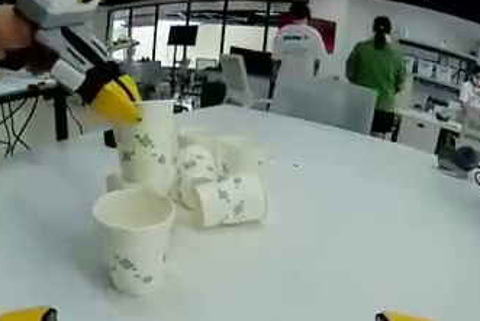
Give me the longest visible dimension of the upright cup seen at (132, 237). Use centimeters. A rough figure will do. 10 cm.
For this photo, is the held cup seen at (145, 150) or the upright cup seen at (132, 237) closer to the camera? The upright cup.
